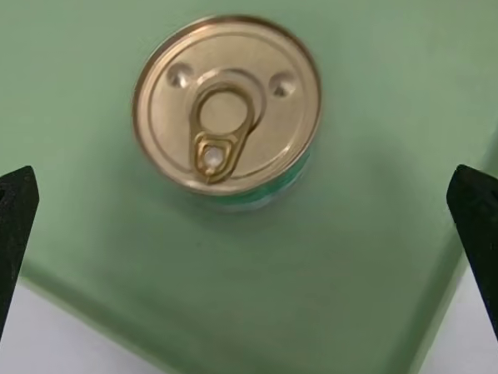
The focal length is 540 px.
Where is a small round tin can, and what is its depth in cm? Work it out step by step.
Location: (225, 110)
Edge pixels: (187, 190), (271, 23)
Size in pixels = √((271 - 187)² + (190 - 23)²) = 187 px
True size ≈ 6.6 cm
Distance = focal length · true size / size in pixels = 540 · 6.6 / 187 = 19.1 cm
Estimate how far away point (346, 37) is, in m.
0.221
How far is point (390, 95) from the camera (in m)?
0.211
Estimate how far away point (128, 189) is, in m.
0.224
